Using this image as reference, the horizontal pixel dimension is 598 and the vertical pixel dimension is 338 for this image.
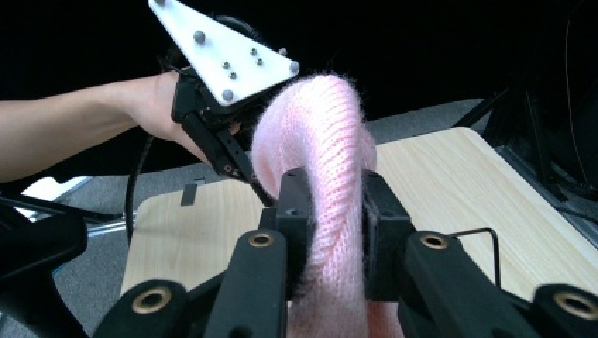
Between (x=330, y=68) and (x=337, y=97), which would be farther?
(x=330, y=68)

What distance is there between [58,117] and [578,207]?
5.260ft

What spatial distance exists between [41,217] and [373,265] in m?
1.689

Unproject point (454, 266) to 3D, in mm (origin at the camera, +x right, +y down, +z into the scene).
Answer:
(32, 20, 63)

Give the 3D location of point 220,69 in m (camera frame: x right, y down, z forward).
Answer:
(-0.046, -0.059, 0.182)

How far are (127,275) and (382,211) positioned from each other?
44.7 cm

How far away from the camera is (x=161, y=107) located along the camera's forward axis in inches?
9.90

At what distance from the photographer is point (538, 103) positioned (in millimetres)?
1234

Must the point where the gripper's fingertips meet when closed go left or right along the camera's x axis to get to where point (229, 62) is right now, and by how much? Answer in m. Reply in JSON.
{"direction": "left", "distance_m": 0.051}

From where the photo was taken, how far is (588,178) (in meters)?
1.167

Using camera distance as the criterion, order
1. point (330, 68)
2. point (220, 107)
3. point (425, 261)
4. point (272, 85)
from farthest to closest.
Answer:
point (330, 68) → point (220, 107) → point (272, 85) → point (425, 261)

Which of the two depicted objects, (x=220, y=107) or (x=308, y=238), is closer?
(x=308, y=238)

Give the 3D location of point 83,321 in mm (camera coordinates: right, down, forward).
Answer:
(-752, 537, 1066)

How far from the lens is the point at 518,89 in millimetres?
1220

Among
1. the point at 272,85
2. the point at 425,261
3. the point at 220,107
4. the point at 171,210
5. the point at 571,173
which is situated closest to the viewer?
the point at 425,261

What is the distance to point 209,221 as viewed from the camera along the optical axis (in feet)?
1.540

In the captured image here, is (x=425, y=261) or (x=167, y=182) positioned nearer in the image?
(x=425, y=261)

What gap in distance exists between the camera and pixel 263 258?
0.065m

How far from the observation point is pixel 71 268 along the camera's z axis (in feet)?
4.013

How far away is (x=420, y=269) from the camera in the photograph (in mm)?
64

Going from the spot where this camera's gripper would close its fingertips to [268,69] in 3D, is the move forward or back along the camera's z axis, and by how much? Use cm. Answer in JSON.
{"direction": "forward", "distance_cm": 8.2}

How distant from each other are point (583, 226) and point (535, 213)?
1.020 meters

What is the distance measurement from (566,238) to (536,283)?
0.281 feet

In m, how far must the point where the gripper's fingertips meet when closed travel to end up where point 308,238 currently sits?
0.035

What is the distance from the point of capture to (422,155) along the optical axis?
20.43 inches

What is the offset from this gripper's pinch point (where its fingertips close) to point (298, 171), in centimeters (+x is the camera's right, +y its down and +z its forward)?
(-0.9, -0.6, -0.1)

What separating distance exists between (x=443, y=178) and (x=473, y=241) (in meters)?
0.114
